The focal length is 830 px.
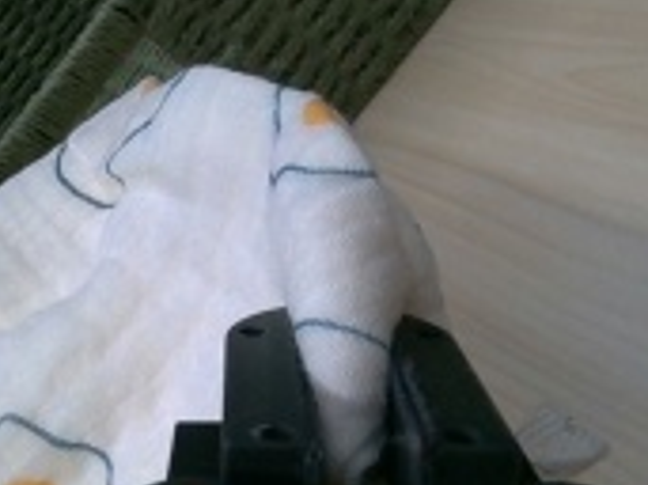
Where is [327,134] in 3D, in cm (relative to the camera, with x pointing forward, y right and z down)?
(13.8, 0.0, -1.7)

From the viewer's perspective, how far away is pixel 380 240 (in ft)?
0.368

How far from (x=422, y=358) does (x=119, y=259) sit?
0.278ft

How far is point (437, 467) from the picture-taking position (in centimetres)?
7.2

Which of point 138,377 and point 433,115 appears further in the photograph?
point 433,115

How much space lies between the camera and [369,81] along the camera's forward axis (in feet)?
1.268

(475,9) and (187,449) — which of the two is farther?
(475,9)

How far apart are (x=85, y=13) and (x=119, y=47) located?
0.866ft

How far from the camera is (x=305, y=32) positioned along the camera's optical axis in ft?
1.186

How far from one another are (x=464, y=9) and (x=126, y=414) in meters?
0.306

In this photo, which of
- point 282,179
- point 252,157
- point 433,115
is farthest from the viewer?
point 433,115

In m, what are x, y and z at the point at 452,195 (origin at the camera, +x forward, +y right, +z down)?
(0.330, 0.049, -0.018)

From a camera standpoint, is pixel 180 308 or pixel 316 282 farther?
pixel 180 308

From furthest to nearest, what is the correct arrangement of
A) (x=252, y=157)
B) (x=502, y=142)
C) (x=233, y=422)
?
(x=502, y=142) > (x=252, y=157) > (x=233, y=422)

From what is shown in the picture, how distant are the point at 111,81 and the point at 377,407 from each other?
26.0 cm

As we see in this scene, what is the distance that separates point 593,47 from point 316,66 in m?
0.112

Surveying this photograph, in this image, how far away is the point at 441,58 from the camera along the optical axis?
38.1 centimetres

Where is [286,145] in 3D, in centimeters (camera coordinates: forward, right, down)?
(14.1, -0.7, -1.6)

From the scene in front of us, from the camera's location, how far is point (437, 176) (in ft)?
1.116

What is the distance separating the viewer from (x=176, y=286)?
148mm

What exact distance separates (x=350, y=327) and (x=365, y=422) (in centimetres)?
1.2

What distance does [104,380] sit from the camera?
0.138 metres

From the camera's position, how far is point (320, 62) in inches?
14.54
